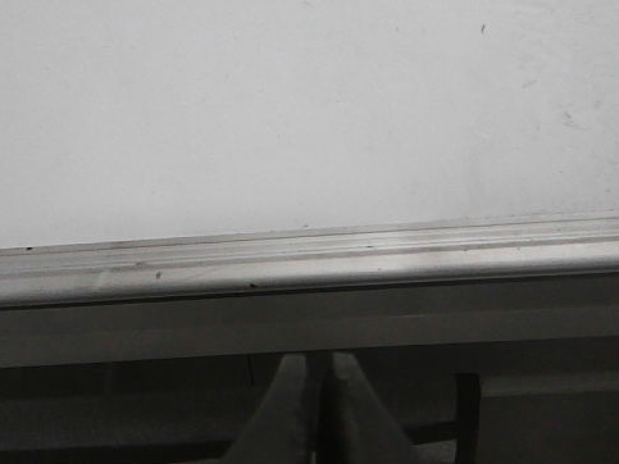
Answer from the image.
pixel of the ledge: (317, 263)
